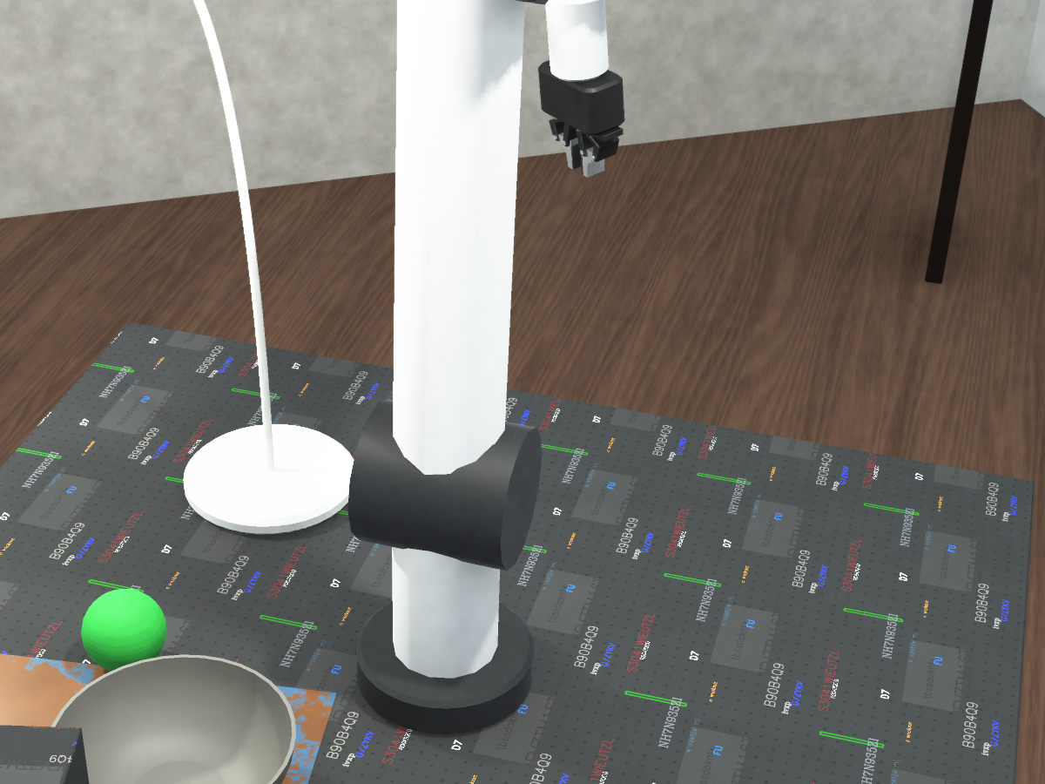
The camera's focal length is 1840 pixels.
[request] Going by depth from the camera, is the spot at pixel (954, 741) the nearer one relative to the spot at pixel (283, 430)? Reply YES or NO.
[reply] YES.
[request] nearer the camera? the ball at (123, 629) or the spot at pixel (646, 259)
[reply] ball at (123, 629)
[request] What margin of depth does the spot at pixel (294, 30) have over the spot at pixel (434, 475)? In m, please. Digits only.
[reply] 2.51
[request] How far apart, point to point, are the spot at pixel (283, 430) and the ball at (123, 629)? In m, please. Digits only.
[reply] 0.35
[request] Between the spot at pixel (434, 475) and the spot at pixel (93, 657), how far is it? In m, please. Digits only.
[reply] 0.34
